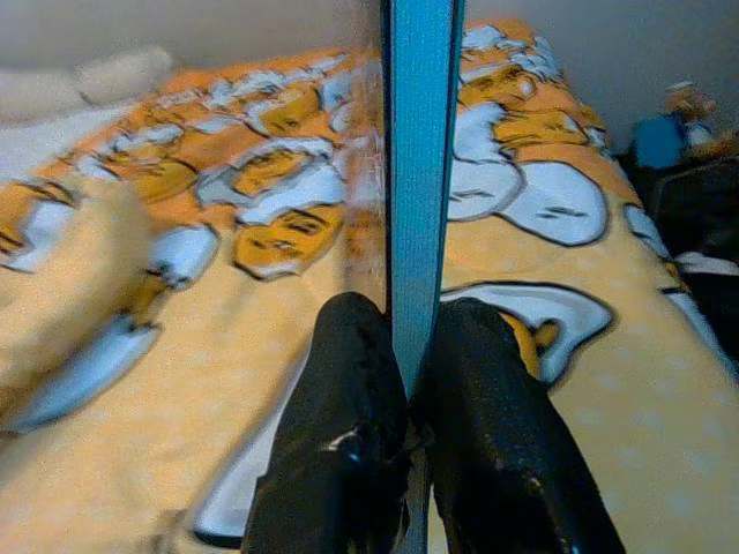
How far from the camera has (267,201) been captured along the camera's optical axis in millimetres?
523

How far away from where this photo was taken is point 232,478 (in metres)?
0.251

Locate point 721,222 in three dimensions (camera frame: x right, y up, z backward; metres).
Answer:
(0.666, 0.099, -0.869)

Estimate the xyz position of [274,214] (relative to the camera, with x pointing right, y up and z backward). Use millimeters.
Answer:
(-97, 63, -489)

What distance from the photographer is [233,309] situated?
0.370 metres

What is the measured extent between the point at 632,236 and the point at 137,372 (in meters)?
0.391

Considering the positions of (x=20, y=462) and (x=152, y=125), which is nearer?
(x=20, y=462)

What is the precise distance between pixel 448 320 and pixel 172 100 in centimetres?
117.6

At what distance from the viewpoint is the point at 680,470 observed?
0.701 ft

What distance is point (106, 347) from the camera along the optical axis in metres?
0.372

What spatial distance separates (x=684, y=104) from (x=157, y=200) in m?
1.135

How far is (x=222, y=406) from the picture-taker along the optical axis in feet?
0.958

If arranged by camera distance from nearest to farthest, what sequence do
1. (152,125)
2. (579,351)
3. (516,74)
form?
1. (579,351)
2. (516,74)
3. (152,125)

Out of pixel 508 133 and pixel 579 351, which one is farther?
pixel 508 133

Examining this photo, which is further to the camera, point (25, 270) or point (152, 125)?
point (152, 125)

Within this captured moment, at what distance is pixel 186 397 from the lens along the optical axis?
1.006ft

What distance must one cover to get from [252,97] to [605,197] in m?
0.762

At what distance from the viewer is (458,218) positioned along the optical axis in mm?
397

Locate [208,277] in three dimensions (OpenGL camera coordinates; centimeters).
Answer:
(-14.2, -0.3, -41.7)

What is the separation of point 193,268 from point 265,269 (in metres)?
0.079

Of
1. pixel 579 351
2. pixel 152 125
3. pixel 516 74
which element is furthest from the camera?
pixel 152 125

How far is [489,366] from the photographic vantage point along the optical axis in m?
0.068

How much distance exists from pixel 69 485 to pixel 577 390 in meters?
0.297
